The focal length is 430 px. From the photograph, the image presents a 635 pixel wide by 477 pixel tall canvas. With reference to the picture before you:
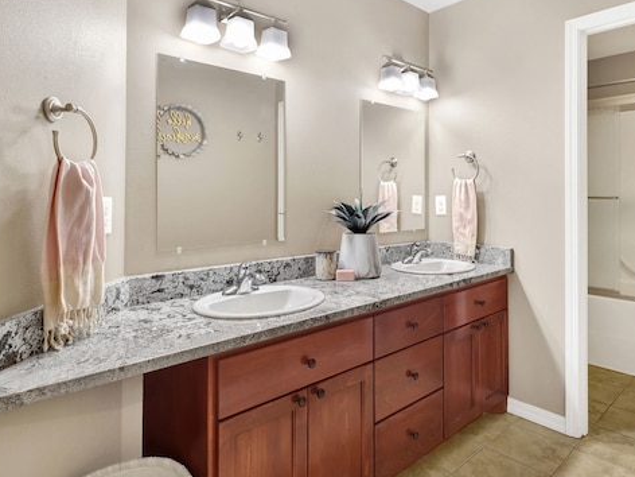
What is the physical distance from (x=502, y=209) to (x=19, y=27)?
2254 millimetres

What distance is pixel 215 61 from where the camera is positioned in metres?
1.80

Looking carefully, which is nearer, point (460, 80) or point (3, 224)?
point (3, 224)

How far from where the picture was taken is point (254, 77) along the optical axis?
192 cm

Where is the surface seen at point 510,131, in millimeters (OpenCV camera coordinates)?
(1080, -596, 2358)

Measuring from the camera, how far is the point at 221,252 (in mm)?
1840

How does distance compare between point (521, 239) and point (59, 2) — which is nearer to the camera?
point (59, 2)

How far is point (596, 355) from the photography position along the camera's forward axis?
3068mm

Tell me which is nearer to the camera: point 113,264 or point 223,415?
point 223,415

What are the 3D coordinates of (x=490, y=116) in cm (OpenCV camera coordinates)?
(100, -70, 245)

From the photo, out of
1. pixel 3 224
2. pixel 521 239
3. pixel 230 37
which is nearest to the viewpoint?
pixel 3 224

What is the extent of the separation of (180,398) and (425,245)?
190 cm

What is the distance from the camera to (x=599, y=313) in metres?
3.04

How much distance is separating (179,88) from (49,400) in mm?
1173

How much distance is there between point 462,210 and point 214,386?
183 cm

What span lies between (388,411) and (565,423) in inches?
45.6

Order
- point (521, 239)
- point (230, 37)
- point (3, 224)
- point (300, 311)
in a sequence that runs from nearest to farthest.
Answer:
point (3, 224) → point (300, 311) → point (230, 37) → point (521, 239)

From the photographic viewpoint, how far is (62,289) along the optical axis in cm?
109

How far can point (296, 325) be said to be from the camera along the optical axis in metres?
1.31

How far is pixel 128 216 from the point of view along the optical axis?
158 centimetres

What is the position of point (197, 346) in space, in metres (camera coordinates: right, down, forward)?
(-0.31, 0.28, 1.11)

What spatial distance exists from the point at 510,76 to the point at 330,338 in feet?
6.09

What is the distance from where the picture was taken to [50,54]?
114 centimetres
